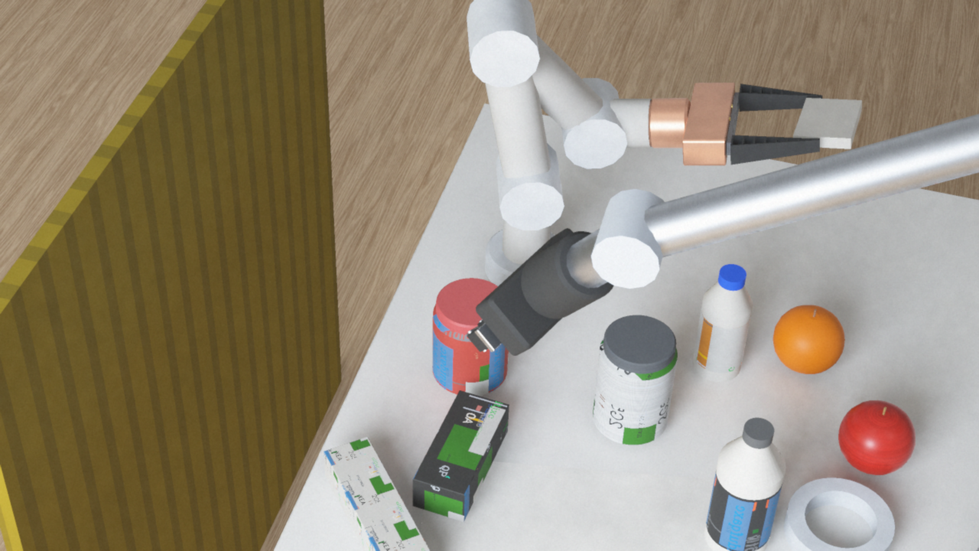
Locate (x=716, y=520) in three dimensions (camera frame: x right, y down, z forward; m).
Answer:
(0.233, 0.251, 1.699)

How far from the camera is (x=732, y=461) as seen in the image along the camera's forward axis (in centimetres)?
164.7

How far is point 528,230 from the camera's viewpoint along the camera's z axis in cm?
195.3

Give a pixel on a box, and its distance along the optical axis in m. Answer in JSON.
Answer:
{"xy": [460, 455], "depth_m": 1.755}

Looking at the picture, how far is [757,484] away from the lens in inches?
64.51

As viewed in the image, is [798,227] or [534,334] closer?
[534,334]

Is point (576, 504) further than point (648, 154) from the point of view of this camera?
No

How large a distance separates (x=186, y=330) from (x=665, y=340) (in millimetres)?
602

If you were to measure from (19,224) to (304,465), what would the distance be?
2.621 ft

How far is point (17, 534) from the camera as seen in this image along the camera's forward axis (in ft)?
5.443

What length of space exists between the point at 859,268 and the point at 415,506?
26.23 inches

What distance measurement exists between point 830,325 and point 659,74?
1.619 meters

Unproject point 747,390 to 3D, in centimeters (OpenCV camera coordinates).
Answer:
(29.7, 13.2, 189.8)

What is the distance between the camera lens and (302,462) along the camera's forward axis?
8.655 ft

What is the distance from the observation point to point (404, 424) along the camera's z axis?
6.055ft

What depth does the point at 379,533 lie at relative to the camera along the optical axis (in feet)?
5.518

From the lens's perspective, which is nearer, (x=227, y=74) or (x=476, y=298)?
(x=476, y=298)

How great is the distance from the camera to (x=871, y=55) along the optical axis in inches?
137.73
